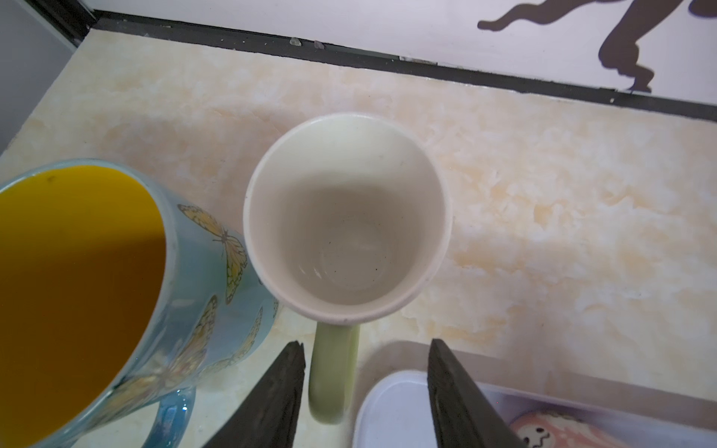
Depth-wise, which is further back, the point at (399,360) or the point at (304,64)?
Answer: point at (304,64)
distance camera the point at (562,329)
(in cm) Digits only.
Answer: 17.5
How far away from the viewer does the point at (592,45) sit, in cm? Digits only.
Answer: 23.8
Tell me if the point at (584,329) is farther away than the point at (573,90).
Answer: No
